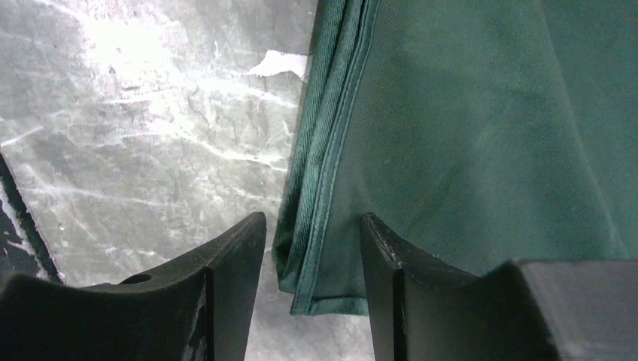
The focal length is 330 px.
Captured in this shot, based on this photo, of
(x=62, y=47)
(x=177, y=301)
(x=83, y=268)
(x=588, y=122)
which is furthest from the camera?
(x=588, y=122)

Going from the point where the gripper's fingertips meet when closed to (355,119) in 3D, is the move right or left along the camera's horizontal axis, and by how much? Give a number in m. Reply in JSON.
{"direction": "right", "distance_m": 0.020}

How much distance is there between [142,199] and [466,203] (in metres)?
0.156

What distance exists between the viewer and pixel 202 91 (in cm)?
13.5

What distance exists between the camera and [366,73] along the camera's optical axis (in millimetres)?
144

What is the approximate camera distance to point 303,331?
0.569ft

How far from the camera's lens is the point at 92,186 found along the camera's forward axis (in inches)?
5.38

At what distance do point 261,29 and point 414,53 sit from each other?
0.221 ft

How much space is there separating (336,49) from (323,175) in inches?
2.17

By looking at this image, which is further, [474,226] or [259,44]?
[474,226]

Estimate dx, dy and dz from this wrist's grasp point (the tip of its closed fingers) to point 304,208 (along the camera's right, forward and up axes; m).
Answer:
(-0.004, 0.001, 0.005)

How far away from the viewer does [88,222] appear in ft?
0.459

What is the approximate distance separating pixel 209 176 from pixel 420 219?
10.6 centimetres

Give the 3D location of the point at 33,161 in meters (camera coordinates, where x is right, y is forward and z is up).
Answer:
(-0.118, 0.130, 0.007)

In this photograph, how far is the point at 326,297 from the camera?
0.167m

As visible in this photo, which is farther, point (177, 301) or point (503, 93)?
point (503, 93)

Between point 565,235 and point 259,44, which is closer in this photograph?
point 259,44

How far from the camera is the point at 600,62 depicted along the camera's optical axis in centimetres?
16.3

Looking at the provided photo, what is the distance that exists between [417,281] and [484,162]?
12.2 cm

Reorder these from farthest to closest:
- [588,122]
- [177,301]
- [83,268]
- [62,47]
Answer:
[588,122] → [83,268] → [62,47] → [177,301]

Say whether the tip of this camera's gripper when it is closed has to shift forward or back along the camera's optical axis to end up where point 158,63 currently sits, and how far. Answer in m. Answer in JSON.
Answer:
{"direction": "back", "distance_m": 0.019}

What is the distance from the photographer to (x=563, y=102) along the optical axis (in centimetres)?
16.3

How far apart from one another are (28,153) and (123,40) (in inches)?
2.35

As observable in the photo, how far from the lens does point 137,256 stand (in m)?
0.147

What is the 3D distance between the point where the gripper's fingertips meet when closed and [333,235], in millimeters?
17

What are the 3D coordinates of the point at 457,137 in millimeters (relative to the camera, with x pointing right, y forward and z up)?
(66, 161, 21)

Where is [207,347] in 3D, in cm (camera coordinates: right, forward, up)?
(-2.7, 7.5, -3.9)
